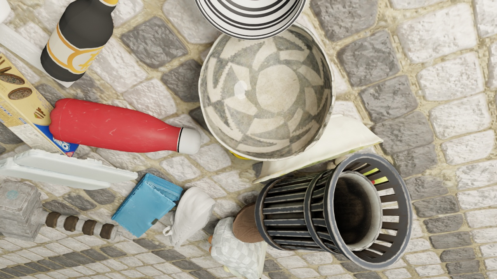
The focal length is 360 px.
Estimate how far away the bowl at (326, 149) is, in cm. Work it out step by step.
Edge pixels: (252, 182), (380, 137)
Real span parallel to the image plane ≈ 20.6 cm
Span in the image = √((380 − 252)² + (182 − 137)²) = 136 px
Depth = focal length × real span ÷ span in the image = 360 × 20.6 ÷ 136 = 54.5 cm
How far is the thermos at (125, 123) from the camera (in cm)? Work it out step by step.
Edge pixels: (50, 117), (200, 142)
Real span parallel to the image plane ≈ 25.5 cm
Span in the image = √((200 − 50)² + (142 − 117)²) = 152 px
Depth = focal length × real span ÷ span in the image = 360 × 25.5 ÷ 152 = 60.4 cm
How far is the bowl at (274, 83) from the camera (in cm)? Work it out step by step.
Edge pixels: (292, 24), (292, 156)
Real span parallel to the image plane ≈ 17.5 cm
Span in the image = 156 − 24 = 132 px
Depth = focal length × real span ÷ span in the image = 360 × 17.5 ÷ 132 = 47.7 cm
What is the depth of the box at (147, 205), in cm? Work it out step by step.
Edge pixels: (167, 180), (127, 230)
Real span parallel to the image plane ≈ 14.8 cm
Span in the image = √((167 − 127)² + (230 − 180)²) = 64 px
Depth = focal length × real span ÷ span in the image = 360 × 14.8 ÷ 64 = 83.2 cm
